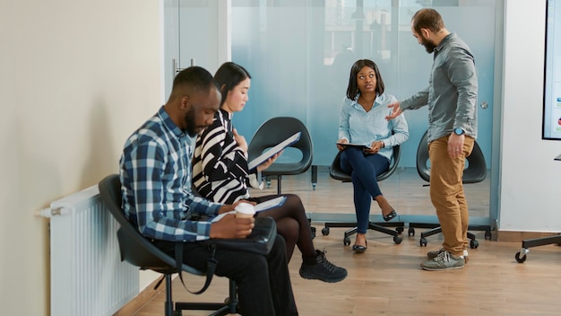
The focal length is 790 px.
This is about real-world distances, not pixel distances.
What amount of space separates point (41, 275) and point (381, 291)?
82.6 inches

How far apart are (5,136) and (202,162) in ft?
3.88

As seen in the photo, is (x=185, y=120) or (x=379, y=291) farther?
(x=379, y=291)

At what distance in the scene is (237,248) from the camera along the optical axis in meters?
3.09

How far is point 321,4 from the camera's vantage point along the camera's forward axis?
6.40m

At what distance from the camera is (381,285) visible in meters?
4.67

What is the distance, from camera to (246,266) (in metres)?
3.09

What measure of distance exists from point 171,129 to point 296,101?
11.3 ft

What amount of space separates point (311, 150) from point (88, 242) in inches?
117

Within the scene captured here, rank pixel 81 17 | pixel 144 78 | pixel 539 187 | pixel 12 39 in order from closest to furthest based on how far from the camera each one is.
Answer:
pixel 12 39 < pixel 81 17 < pixel 144 78 < pixel 539 187

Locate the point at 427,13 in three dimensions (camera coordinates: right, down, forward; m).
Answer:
(0.92, -0.90, 4.95)

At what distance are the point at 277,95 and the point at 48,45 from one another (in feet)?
11.8

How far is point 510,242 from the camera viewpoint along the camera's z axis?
5.82 meters

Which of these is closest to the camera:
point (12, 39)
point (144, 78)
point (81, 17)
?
point (12, 39)

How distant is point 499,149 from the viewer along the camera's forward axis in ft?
19.9

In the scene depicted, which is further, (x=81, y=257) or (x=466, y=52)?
(x=466, y=52)

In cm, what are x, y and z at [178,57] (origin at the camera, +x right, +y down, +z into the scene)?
(-69, -68, 536)

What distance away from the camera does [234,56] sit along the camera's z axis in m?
6.53

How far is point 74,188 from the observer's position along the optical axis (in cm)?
339

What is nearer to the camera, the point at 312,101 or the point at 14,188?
the point at 14,188

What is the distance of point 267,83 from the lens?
6.54 metres

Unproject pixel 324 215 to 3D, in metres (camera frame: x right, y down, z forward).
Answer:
(0.37, 0.48, 6.51)

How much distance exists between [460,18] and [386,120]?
105 cm
